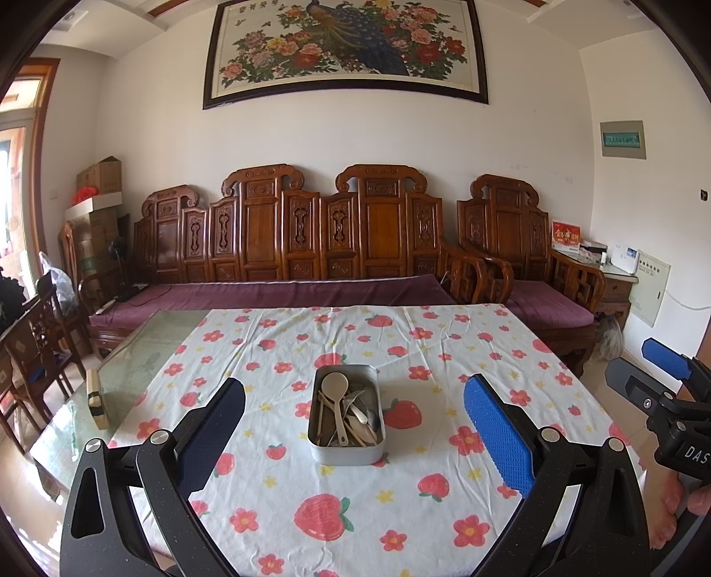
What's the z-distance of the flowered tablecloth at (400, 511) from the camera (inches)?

12.0 inches

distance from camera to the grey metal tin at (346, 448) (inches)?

14.2 inches

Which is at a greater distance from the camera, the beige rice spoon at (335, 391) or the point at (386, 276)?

the point at (386, 276)

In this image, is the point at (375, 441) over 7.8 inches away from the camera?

yes

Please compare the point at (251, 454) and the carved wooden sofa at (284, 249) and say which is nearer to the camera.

the point at (251, 454)

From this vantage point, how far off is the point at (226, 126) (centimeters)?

130.7 centimeters

